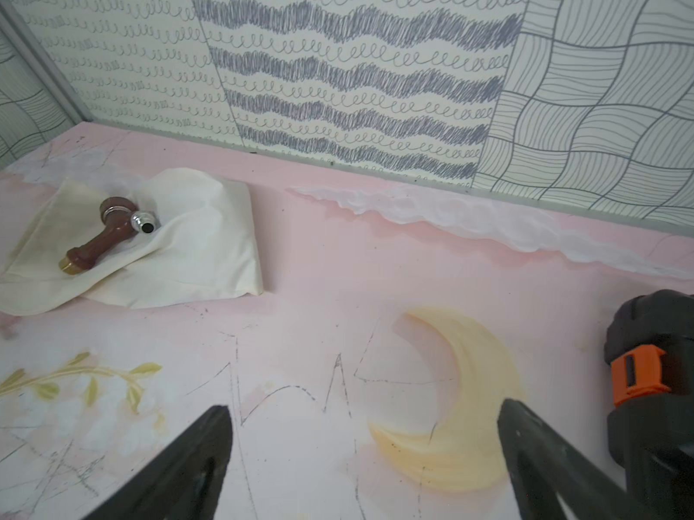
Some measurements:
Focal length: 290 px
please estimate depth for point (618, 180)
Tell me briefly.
I'd estimate 36.3 cm.
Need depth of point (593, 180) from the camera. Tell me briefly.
The camera is 37.4 cm from point (593, 180).
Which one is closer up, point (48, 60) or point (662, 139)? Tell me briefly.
Point (662, 139) is closer to the camera.
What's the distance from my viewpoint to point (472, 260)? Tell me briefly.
Close to 34.7 cm.
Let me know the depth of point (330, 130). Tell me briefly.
Around 46.3 cm.
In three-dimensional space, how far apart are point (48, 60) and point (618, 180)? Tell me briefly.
Estimated: 97.7 cm.
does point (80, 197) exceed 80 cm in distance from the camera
No
